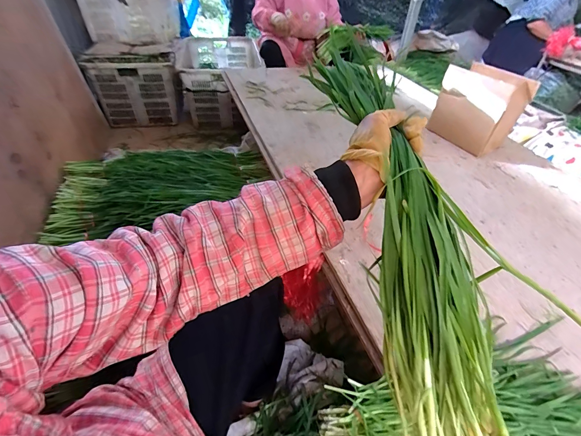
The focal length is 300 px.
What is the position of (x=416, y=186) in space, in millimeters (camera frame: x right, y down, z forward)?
(125, -31, 300)

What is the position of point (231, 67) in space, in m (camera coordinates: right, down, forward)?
(-0.401, -1.022, 2.054)

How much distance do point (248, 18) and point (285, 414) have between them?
263.9 centimetres

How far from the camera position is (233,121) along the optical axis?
5.605ft

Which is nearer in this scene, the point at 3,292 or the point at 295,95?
the point at 3,292

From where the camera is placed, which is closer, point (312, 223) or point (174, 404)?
point (312, 223)

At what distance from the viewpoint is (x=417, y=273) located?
27.9 cm

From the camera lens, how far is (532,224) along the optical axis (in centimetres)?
74.7

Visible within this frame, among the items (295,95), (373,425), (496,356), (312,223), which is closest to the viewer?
(312,223)

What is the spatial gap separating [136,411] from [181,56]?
165.2 cm

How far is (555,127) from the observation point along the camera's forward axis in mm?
1470

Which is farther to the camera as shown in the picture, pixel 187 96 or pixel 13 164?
pixel 187 96

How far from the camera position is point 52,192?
95.9 centimetres

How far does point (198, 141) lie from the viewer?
5.622 feet

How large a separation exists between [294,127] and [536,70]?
1.98 m

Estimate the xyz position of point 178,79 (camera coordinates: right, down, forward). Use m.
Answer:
(-0.571, -0.704, 1.535)

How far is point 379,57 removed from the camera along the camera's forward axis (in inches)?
84.88

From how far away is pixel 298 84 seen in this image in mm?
1294

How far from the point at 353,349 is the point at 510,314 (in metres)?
0.41

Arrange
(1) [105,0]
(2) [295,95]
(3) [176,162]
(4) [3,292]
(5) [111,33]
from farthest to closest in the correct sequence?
(5) [111,33] > (1) [105,0] > (2) [295,95] > (3) [176,162] > (4) [3,292]

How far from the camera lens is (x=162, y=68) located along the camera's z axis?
1.53 meters

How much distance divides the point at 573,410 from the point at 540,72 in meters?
2.38

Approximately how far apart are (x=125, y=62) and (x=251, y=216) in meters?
1.58
